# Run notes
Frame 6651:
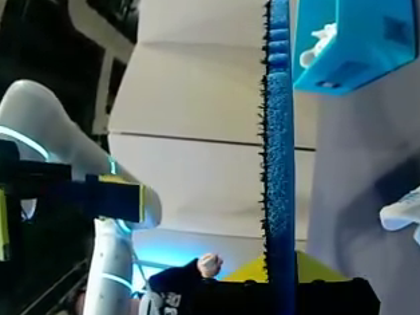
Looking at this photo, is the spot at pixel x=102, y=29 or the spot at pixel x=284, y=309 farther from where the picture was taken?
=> The spot at pixel x=102, y=29.
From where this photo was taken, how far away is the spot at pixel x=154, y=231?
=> 2.16 m.
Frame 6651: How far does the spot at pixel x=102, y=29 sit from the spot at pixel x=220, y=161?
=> 4.29 m.
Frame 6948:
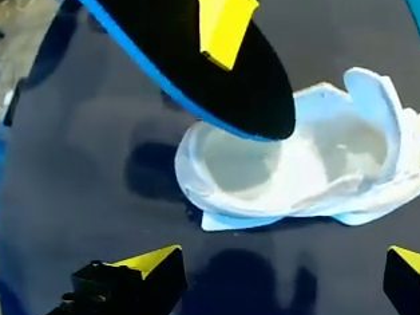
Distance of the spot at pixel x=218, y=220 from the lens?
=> 0.27 m.
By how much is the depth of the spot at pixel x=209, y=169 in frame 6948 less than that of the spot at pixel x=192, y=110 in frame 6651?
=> 1.58 m.
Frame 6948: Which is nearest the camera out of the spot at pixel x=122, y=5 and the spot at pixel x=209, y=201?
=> The spot at pixel x=122, y=5.
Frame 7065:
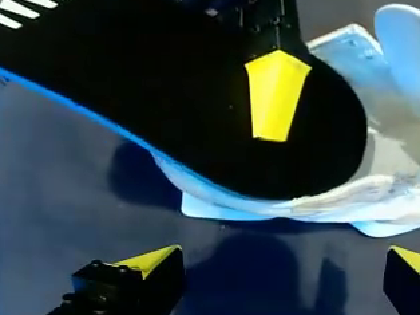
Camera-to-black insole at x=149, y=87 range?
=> 0.09 m.
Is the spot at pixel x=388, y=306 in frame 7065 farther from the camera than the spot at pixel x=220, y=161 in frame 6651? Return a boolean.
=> False
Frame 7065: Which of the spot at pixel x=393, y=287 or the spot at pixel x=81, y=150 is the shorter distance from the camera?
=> The spot at pixel x=393, y=287.
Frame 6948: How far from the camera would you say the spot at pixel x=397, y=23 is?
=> 0.34 m.
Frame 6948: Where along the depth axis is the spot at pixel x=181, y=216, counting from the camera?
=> 0.29 m.
